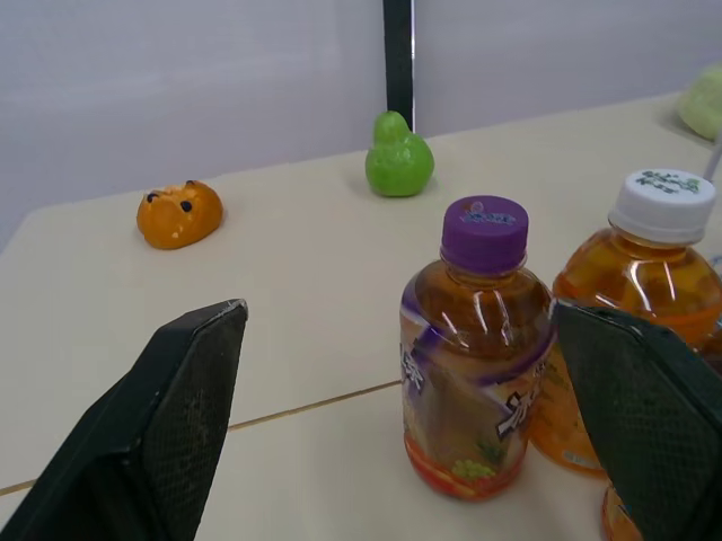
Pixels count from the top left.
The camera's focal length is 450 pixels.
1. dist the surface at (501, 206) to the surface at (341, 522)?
About 17.1 cm apart.
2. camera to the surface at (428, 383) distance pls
I'd say 18.2 cm.
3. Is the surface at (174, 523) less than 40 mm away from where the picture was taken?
no
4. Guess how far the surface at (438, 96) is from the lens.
77.2 cm or so.
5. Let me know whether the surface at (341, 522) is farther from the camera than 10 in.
no
